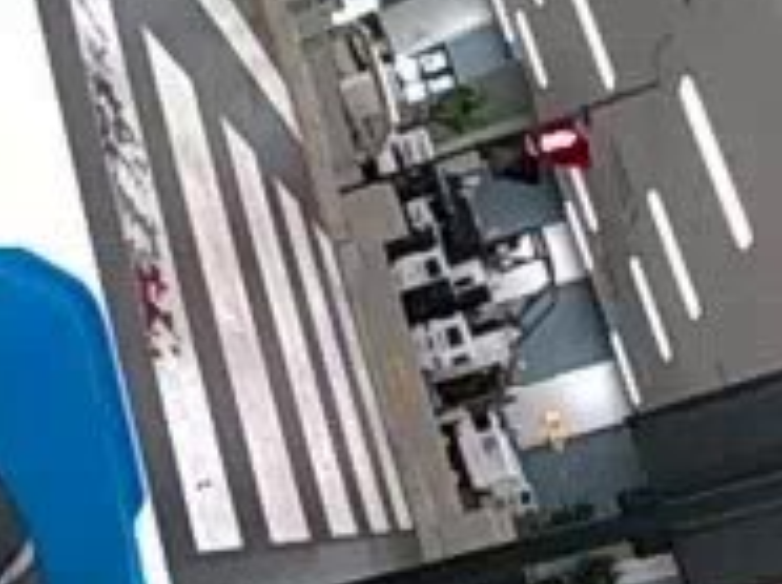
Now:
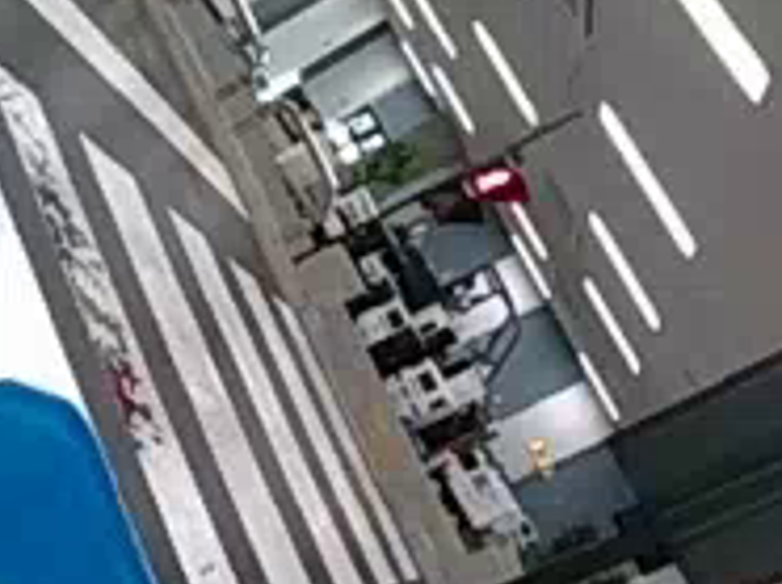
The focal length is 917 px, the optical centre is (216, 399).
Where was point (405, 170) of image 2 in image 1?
[469, 116]
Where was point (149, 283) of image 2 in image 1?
[191, 192]
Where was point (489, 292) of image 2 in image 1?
[532, 255]
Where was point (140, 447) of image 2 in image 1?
[157, 354]
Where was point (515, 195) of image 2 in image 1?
[576, 159]
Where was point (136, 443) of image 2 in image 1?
[153, 349]
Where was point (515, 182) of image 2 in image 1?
[578, 146]
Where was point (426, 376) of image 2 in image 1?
[454, 330]
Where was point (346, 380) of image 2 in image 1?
[374, 321]
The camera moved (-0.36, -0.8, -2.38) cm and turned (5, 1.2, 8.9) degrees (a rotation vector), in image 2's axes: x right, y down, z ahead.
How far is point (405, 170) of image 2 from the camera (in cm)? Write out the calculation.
Match in image 1: (469, 116)
Lens distortion: small
With the camera's turn undone = (469, 116) rotated by (-5, -1.2, -8.9) degrees = (403, 170)
Disparity in x = 403 - 405 = -2 px, too small to triangulate
Estimated depth: about 797.8 cm
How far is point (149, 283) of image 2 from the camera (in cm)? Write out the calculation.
Match in image 1: (191, 192)
Lens distortion: small
With the camera's turn undone = (191, 192) rotated by (-5, -1.2, -8.9) degrees = (147, 282)
Disparity in x = 147 - 149 = -2 px, too small to triangulate
Estimated depth: about 388.5 cm
